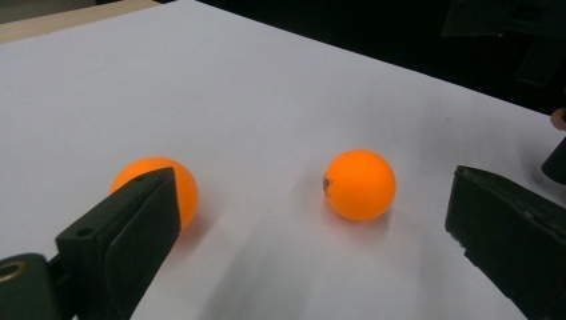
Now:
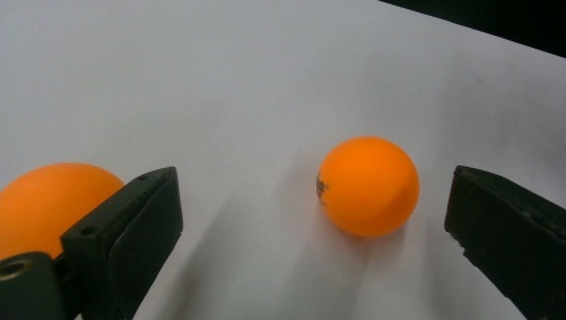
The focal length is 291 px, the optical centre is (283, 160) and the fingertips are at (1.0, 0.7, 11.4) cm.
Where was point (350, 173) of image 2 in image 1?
[347, 171]
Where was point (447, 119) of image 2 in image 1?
[423, 146]
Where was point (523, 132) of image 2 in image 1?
[483, 158]
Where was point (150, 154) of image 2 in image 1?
[196, 164]
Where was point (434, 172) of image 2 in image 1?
[411, 181]
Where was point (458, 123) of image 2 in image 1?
[431, 149]
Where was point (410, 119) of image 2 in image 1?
[394, 145]
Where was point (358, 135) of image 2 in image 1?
[354, 148]
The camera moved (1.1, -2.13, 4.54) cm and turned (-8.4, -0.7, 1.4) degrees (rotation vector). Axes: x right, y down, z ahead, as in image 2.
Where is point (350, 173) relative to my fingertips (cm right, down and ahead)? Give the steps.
Same point in image 1: (347, 171)
Lens distortion: small
Without the rotation = (347, 171) rotated by (8.4, 0.7, -1.4) degrees = (351, 127)
Disparity in y = 127 - 173 = -46 px
Pixels from centre = 127 - 160 = -33 px
Depth = (focal length * move down - pixels from centre * move ahead) / disparity = (291 * (-2.13) - (-33) * 4.54) / (-46) = (-619.83 - (-149.82)) / (-46) = -470.01 / (-46) = 10.2 cm
Right of the camera = (x - centre x) * depth / focal length = (350 - 283) * 10.2 / 291 = 2.3 cm
Down from the camera = (y - centre y) * depth / focal length = (173 - 160) * 10.2 / 291 = 0.5 cm
Offset = (right, down, depth) - fingertips = (2.3, 0.5, 10.2) - (1.0, 0.7, 11.4) = (1.3, -0.2, -1.2) cm
Between the fingers? yes
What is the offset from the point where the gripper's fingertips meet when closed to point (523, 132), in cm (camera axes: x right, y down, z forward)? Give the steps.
Same point in image 1: (483, 158)
Lens distortion: small
Without the rotation = (483, 158) rotated by (8.4, 0.7, -1.4) degrees = (490, 110)
Disparity in x = 490 - 523 = -33 px
Pixels from centre = 490 - 283 = 207 px
Depth = (focal length * move right - pixels from centre * move ahead) / disparity = (291 * 1.1 - 207 * 4.54) / (-33) = (320.1 - 939.78) / (-33) = -619.68 / (-33) = 18.8 cm
Right of the camera ≈ 15.8 cm
Down from the camera ≈ -1.8 cm
Offset = (right, down, depth) - fingertips = (15.8, -1.8, 18.8) - (1.0, 0.7, 11.4) = (14.8, -2.5, 7.4) cm
Between the fingers? no
